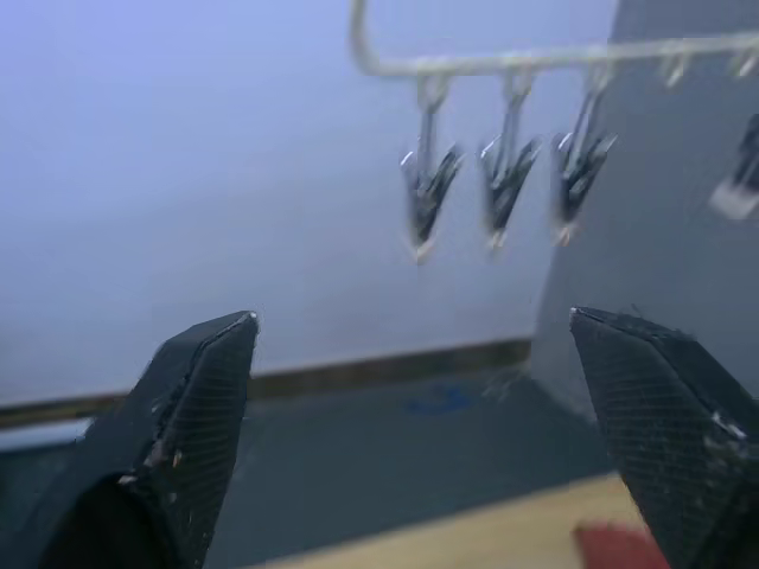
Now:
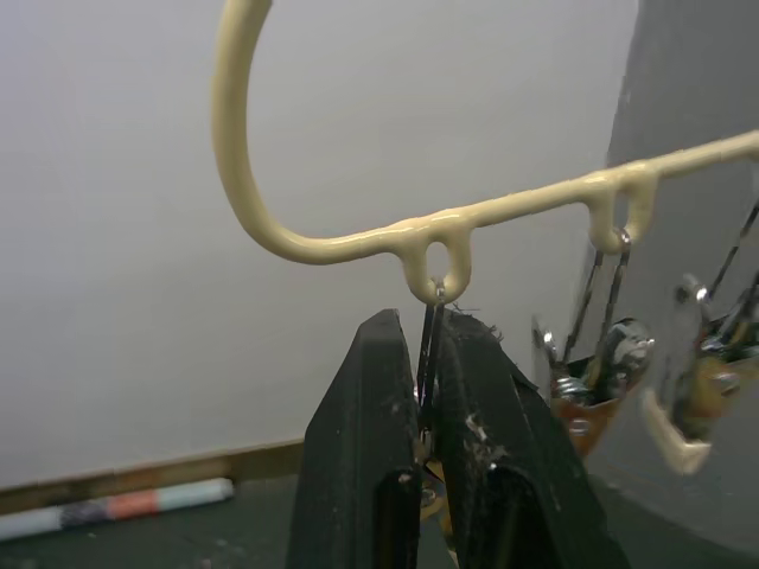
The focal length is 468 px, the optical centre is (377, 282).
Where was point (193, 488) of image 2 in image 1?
hidden
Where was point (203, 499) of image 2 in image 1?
hidden
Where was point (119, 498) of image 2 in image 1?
hidden
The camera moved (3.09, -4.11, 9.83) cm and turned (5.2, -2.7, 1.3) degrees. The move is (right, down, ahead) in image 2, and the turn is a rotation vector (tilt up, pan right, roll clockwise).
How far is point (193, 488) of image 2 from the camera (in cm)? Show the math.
Match in image 1: hidden, so can't triangulate
Estimated depth ≈ 96.4 cm
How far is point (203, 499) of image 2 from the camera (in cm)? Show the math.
Match in image 1: hidden, so can't triangulate
Estimated depth ≈ 95.8 cm
